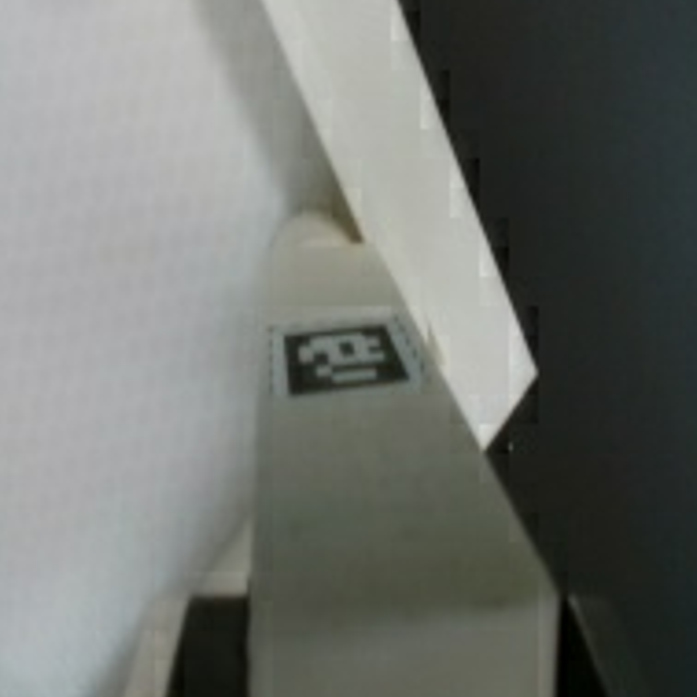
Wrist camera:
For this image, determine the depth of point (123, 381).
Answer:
18.0 cm
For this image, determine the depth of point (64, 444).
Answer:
18.0 cm
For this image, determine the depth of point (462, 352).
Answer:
16.8 cm
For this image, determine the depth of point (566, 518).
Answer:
21.7 cm
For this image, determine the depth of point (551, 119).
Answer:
19.1 cm
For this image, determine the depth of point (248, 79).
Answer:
17.1 cm
